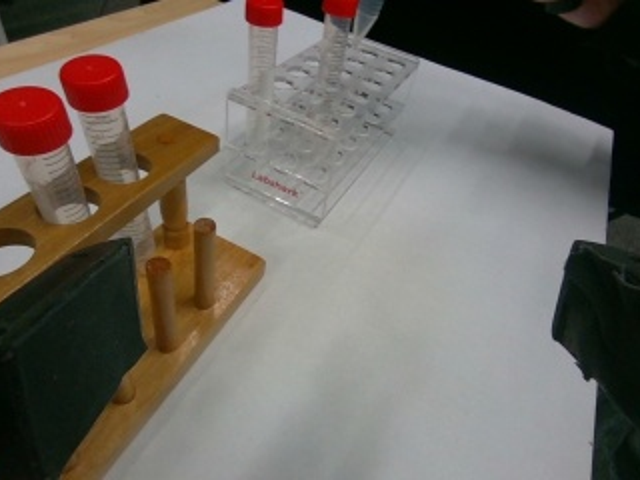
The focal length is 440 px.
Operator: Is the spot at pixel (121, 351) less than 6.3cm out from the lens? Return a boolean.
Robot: false
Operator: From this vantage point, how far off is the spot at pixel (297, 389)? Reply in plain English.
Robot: Its depth is about 21.8cm.
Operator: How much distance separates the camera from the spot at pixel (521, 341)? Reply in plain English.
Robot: It's 26.1cm away.
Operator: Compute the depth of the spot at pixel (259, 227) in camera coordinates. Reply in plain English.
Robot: The spot at pixel (259, 227) sits about 29.5cm away.
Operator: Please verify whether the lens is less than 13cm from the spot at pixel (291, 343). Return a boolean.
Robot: false
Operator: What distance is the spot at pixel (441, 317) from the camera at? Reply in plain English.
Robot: The spot at pixel (441, 317) sits about 26.5cm away.
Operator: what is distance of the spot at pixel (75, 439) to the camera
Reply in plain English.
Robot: Close to 6.7cm.
